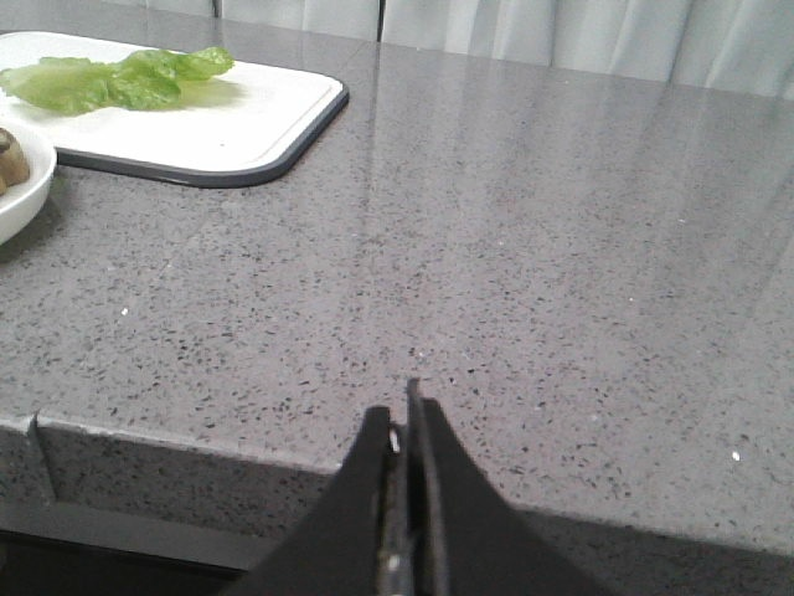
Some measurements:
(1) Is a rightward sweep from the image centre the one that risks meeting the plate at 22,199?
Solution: no
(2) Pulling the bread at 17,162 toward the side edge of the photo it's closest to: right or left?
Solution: left
